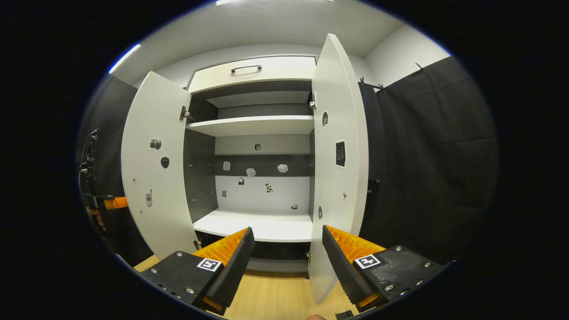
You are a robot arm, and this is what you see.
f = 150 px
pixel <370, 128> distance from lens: 17.8 inches
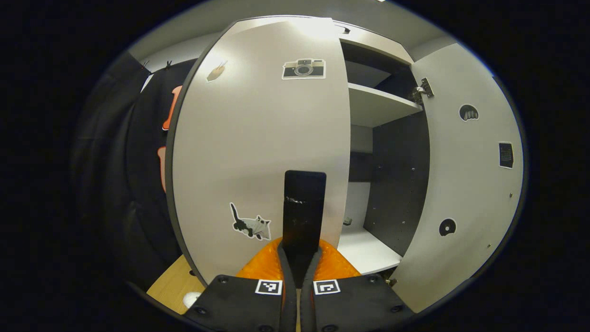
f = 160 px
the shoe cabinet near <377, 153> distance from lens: 19.1 inches
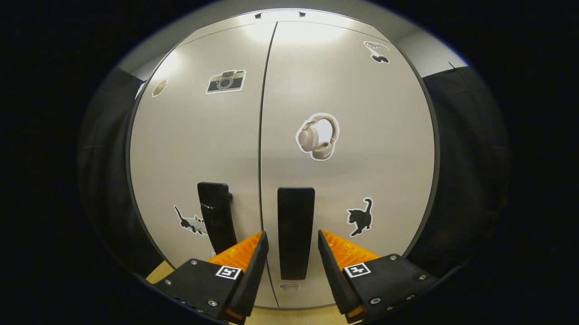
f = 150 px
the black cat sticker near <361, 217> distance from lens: 6.6 inches
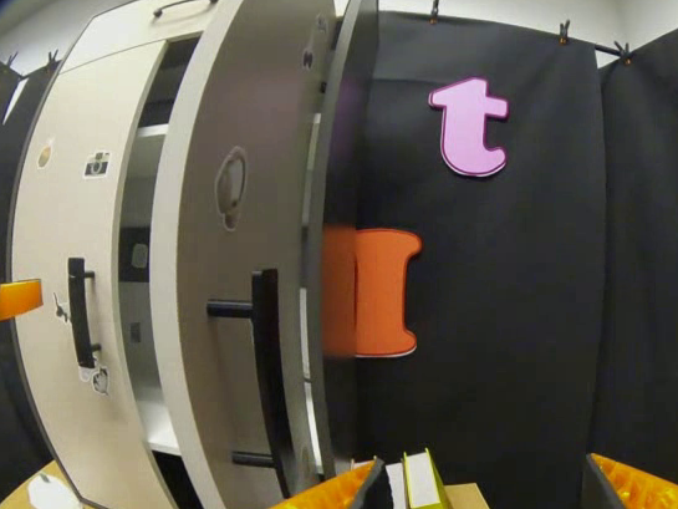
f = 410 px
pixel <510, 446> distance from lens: 16.8 inches
